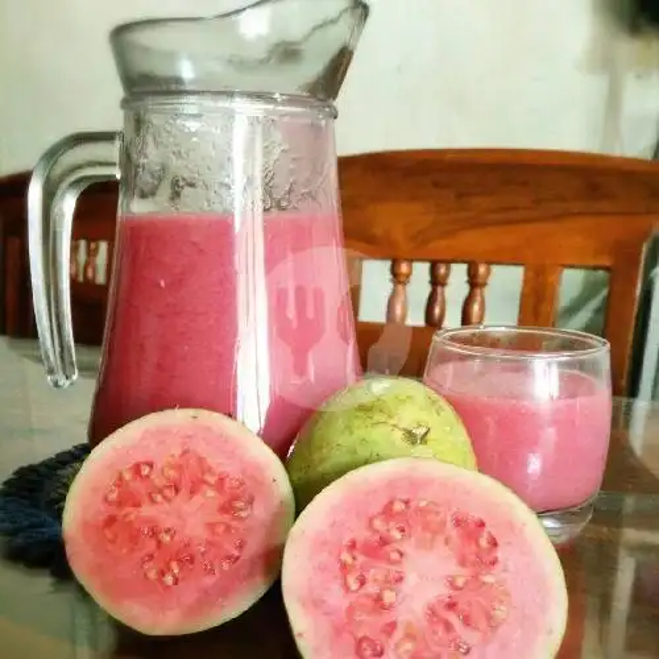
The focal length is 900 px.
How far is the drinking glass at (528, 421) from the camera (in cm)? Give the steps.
Edge pixels: (554, 328), (554, 542)
Physical size ~ 12.9 cm
Size in pixels = 542 - 328 = 214 px
Distance = focal length * physical size / size in pixels = 900 * 12.9 / 214 = 54.3 cm
